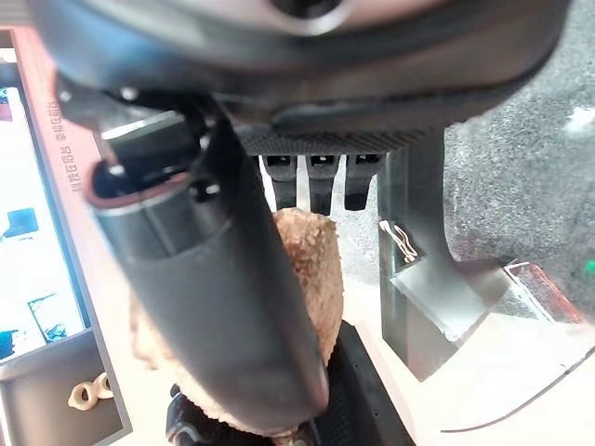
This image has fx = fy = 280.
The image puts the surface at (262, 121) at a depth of 6 centimeters.
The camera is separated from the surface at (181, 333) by 7 centimeters.
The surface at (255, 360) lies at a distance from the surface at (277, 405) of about 2 centimeters.
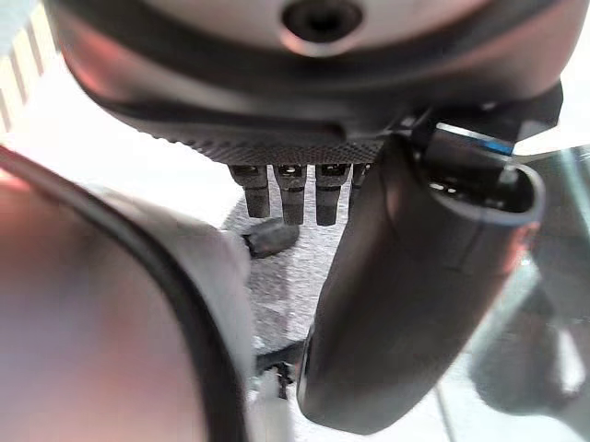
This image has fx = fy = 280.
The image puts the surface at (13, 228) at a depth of 11 centimeters.
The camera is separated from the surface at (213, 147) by 8 centimeters.
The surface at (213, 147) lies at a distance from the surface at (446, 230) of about 6 centimeters.
